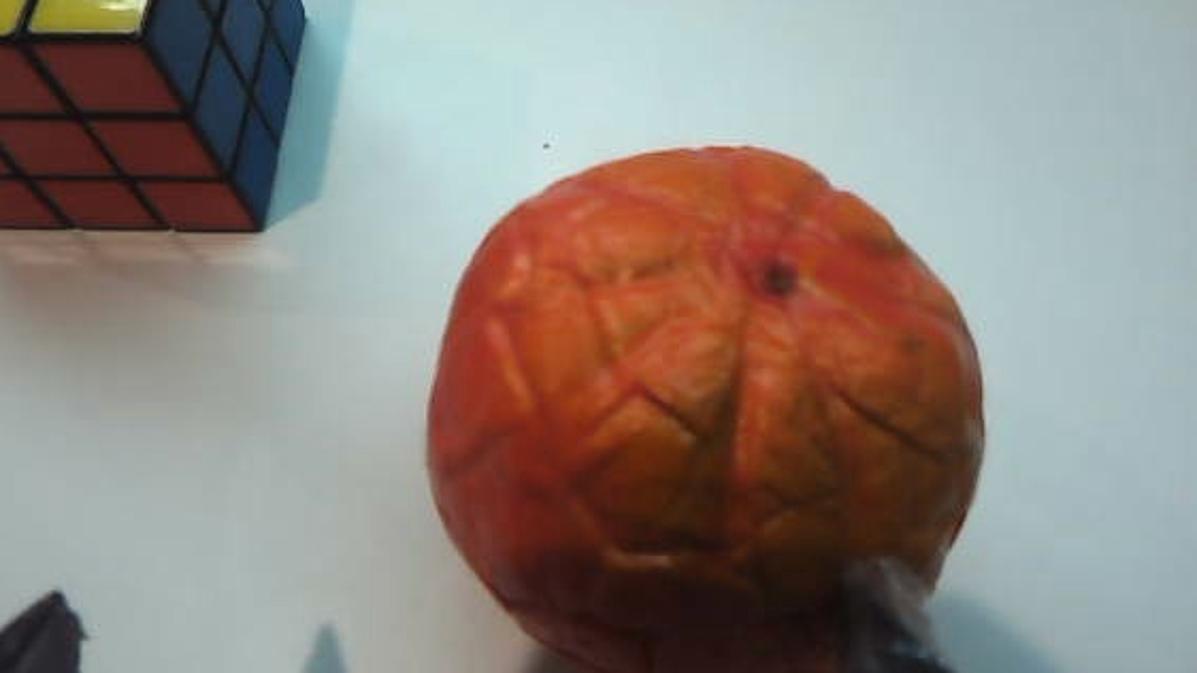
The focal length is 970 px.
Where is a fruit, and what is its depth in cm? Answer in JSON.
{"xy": [706, 397], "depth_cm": 9.4}
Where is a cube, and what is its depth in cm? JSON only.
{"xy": [86, 18], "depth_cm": 14.5}
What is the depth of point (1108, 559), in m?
0.159
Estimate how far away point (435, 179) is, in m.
0.198
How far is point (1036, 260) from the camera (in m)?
0.185
